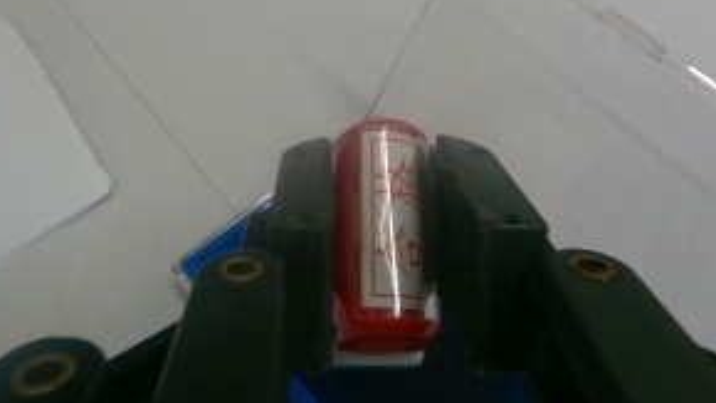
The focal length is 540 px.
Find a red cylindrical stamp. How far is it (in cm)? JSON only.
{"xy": [383, 310], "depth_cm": 8.7}
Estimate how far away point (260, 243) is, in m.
0.08
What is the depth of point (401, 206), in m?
0.10
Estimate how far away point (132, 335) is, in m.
0.18
